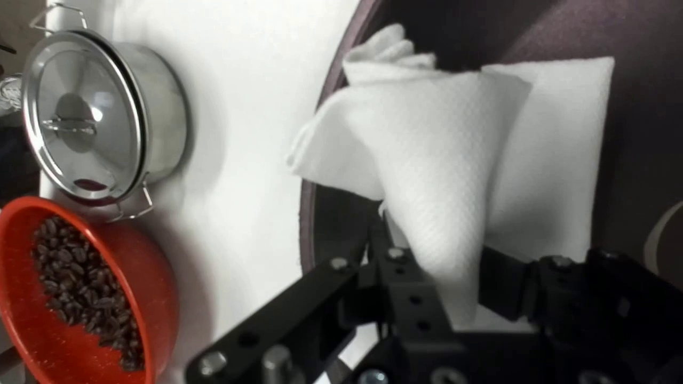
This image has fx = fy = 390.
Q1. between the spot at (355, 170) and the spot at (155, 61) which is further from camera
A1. The spot at (155, 61) is deeper.

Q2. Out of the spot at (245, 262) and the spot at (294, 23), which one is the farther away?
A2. The spot at (245, 262) is the farther one.

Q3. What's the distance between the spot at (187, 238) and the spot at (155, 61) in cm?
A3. roughly 12.0 centimeters

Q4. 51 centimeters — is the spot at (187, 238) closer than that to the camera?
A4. yes

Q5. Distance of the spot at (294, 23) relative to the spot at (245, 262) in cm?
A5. It's about 15.2 centimeters.

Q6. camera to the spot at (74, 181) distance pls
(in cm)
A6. 24.6 centimeters from the camera.

